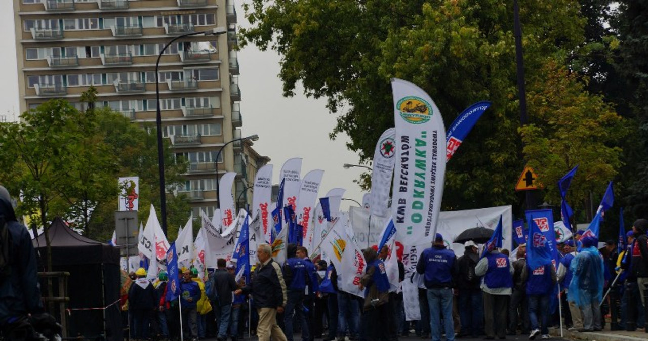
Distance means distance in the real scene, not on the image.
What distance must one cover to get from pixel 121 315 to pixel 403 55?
15.3 metres

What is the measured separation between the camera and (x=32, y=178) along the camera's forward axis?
22.7 meters

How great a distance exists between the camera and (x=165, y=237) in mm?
31234

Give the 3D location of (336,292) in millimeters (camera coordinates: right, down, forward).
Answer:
(234, 2210, 23250)

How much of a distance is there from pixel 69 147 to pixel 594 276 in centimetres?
941

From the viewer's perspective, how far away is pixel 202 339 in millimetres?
29969

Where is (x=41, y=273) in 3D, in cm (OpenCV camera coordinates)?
(-391, 143, 1775)

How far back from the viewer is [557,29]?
43219 millimetres

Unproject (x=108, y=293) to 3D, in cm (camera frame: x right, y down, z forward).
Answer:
(-374, 213, 2217)

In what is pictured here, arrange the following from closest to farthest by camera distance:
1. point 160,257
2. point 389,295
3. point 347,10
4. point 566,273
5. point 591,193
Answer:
point 389,295, point 566,273, point 160,257, point 591,193, point 347,10

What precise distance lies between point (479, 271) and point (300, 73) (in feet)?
73.3

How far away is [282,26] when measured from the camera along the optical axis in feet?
146

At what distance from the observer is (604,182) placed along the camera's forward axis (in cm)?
3434

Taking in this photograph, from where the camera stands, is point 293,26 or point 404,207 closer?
point 404,207

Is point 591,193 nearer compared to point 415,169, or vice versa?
point 415,169

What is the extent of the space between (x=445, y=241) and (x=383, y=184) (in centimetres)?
384

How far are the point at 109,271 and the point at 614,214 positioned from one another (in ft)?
108

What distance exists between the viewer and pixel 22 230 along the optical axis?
355 inches

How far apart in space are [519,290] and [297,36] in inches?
815

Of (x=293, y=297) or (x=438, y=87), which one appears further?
(x=438, y=87)

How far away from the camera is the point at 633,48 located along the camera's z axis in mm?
31781

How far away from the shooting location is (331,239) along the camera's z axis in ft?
70.7

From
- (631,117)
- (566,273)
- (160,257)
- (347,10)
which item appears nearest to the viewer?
(566,273)
